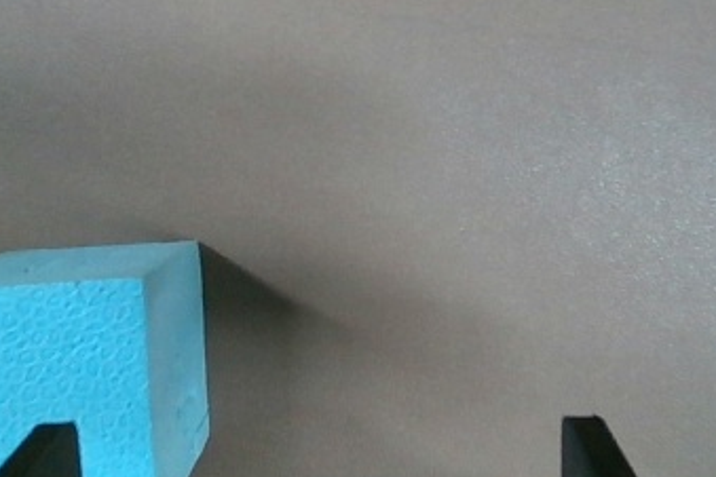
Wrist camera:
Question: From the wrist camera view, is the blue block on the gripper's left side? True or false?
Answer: True

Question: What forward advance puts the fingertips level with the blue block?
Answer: 2.2 centimetres

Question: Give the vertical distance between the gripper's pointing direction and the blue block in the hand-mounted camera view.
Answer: 1.0 centimetres up

